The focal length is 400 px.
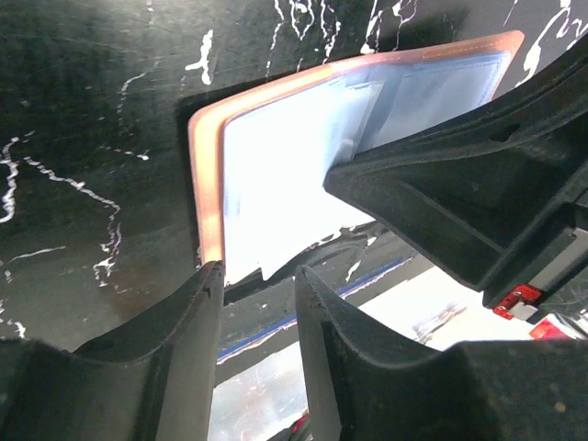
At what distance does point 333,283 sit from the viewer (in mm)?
330

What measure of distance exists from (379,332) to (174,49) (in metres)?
0.090

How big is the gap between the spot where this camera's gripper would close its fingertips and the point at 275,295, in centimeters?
13.2

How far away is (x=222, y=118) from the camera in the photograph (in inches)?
5.06

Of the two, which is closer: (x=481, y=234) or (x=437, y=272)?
(x=481, y=234)

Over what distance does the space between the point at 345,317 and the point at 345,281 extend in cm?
25.1

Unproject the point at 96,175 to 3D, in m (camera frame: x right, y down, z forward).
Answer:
(-0.062, -0.014, 0.119)

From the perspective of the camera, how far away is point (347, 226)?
0.849 ft

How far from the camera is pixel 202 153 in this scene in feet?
0.437

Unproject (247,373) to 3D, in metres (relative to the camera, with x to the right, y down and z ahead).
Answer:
(-0.042, 0.139, 0.356)

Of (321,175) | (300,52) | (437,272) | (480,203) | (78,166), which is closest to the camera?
(78,166)

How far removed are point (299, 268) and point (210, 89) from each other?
0.072 m

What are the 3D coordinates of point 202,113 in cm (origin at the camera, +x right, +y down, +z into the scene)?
(-2.9, -3.4, 12.4)

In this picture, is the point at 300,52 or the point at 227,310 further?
the point at 227,310

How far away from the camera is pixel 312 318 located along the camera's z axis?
98 mm

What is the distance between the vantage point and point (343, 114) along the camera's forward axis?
16.3 centimetres

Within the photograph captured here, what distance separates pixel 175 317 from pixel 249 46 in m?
0.083

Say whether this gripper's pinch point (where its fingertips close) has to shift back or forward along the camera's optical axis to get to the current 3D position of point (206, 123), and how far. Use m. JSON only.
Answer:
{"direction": "back", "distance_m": 0.022}

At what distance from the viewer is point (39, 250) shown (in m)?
0.125

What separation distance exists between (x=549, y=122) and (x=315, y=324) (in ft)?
0.300

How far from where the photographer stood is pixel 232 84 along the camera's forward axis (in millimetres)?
127

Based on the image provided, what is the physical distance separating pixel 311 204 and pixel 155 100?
0.328ft

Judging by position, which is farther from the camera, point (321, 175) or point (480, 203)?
point (321, 175)

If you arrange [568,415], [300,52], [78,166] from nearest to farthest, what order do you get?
[568,415], [78,166], [300,52]

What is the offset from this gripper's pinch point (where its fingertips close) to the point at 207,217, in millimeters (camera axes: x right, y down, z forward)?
(-21, -20, 9)

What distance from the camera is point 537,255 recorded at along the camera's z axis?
0.444ft

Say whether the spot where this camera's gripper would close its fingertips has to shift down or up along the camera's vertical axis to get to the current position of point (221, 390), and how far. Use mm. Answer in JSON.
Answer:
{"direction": "down", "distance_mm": 130}
